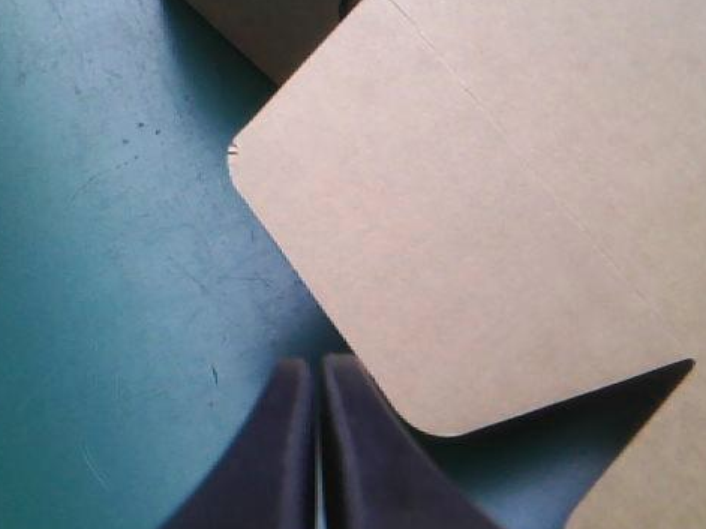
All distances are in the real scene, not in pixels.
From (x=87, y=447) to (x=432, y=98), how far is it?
0.180 m

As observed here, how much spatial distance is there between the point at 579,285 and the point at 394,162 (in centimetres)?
6.7

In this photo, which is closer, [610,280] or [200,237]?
[610,280]

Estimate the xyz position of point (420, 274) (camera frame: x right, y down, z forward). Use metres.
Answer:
(0.020, 0.003, 0.223)

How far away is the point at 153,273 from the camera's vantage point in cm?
32.5

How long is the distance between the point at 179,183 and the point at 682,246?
0.226 meters

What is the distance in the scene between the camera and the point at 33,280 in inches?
12.61

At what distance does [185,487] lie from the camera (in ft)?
0.896

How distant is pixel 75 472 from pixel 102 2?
29.0 cm

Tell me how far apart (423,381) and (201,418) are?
0.366ft

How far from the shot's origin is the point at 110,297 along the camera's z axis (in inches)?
12.49

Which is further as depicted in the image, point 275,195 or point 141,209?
point 141,209

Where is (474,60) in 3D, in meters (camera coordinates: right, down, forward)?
(0.041, -0.069, 0.249)

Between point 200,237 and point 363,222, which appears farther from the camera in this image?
point 200,237

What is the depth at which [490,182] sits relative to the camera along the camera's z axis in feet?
0.762

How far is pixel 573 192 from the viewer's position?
0.755ft

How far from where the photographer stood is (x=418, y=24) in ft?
0.840

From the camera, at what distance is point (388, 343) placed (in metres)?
0.218

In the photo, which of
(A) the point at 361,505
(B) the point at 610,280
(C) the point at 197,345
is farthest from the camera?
(C) the point at 197,345

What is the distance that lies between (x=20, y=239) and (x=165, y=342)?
90 mm

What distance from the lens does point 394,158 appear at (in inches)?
9.35

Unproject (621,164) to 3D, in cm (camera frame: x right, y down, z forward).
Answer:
(8.2, -3.1, 23.3)

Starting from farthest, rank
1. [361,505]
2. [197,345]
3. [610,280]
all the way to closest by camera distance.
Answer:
[197,345]
[610,280]
[361,505]
